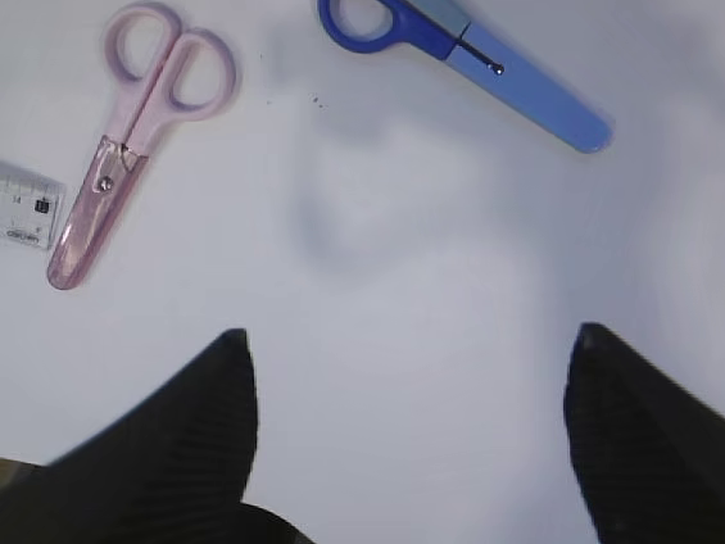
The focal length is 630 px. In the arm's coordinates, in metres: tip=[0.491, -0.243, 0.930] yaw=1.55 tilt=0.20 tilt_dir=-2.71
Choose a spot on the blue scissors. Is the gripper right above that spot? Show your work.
Blue scissors: pixel (462, 44)
Spot straight below the gripper: (429, 191)
Gap right in the image ≈ 0.012 m
Gap up in the image ≈ 0.057 m
Image right, in the arm's axes = (cos(yaw), sin(yaw)) = (cos(1.55), sin(1.55)) = (0.021, 1.000)
Image up, in the arm's axes = (-sin(yaw), cos(yaw)) = (-1.000, 0.021)
Move = gap right × image right + gap up × image up = 0.012 × (0.021, 1.000) + 0.057 × (-1.000, 0.021) = (-0.057, 0.013) m
Target = tip + move = (0.491, -0.243) + (-0.057, 0.013) = (0.434, -0.230) m
Distance to move = √((-0.057)² + 0.013²) = 0.058 m
Lined up (within 0.02 m)? 0.058 ≥ 0.02, so no
